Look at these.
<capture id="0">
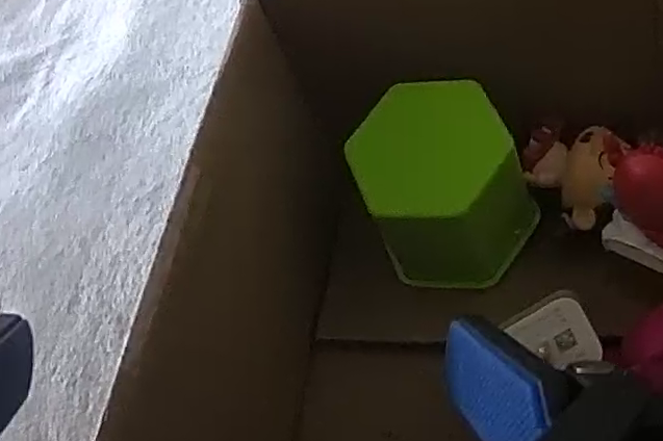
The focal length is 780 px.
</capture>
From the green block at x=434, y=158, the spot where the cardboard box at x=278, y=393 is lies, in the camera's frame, 4.0 cm to the left, 6.5 cm down and 0.6 cm forward.
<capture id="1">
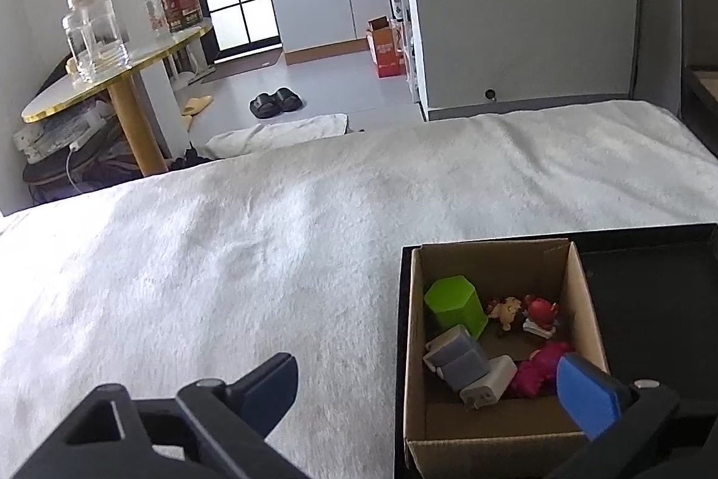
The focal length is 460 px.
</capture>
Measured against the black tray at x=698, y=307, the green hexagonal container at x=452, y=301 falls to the left in the image.
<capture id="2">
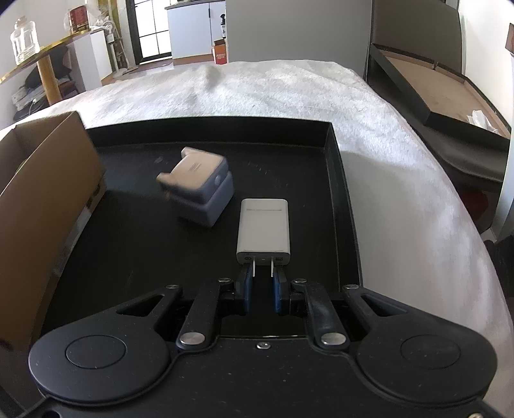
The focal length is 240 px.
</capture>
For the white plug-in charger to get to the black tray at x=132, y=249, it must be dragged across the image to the left.
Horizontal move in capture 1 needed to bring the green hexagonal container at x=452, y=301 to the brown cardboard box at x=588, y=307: right.
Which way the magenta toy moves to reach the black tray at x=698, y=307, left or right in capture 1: right.
